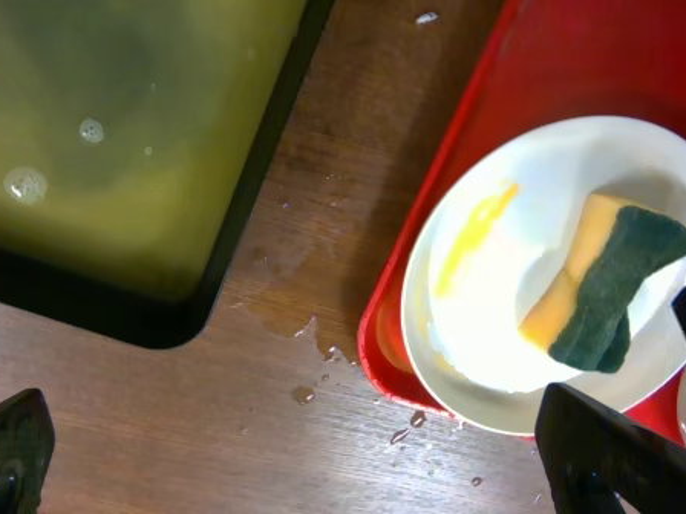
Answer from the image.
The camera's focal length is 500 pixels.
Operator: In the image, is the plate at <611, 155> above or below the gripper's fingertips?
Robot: Above.
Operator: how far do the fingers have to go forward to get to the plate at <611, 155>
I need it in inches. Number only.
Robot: 7.4
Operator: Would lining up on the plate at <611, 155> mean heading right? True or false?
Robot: True.
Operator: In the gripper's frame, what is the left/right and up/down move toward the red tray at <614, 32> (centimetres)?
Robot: 15.9 to the right; 5.7 up
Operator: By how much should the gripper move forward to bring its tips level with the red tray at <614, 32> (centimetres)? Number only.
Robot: 19.8
